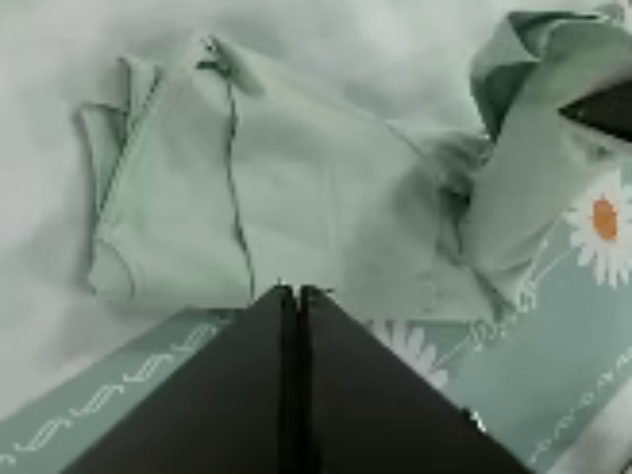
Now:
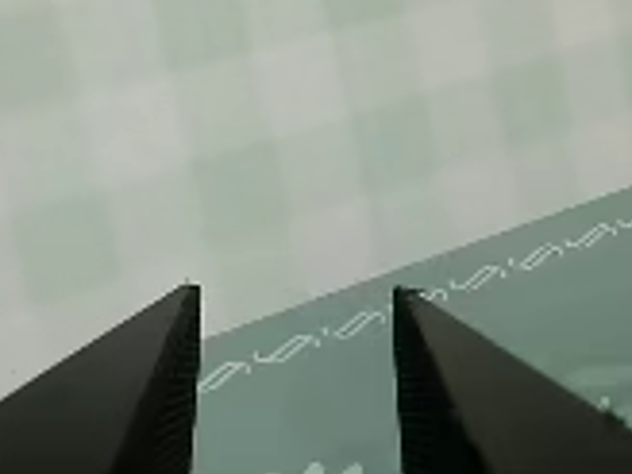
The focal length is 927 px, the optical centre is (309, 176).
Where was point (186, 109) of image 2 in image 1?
out of view
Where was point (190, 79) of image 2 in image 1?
out of view
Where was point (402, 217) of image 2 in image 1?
[8, 368]
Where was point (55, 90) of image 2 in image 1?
out of view
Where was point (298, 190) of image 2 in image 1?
out of view
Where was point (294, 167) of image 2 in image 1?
out of view
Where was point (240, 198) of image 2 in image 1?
out of view
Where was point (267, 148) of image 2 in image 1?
out of view
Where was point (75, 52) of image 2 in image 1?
out of view
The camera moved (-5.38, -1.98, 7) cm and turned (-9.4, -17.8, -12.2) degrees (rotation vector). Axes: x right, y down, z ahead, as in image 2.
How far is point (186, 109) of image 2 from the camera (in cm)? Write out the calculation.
Same point in image 1: out of view, so can't triangulate
Estimated depth: about 39.6 cm
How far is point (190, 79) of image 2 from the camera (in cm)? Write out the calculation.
Same point in image 1: out of view, so can't triangulate
Estimated depth: about 39.6 cm
